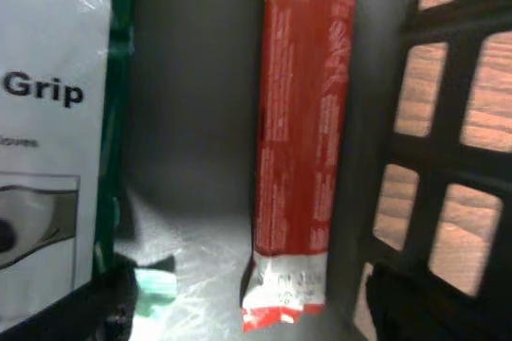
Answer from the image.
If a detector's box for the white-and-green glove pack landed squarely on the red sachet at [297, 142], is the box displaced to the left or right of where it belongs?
right
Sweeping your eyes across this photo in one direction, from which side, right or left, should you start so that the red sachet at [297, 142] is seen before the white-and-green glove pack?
right
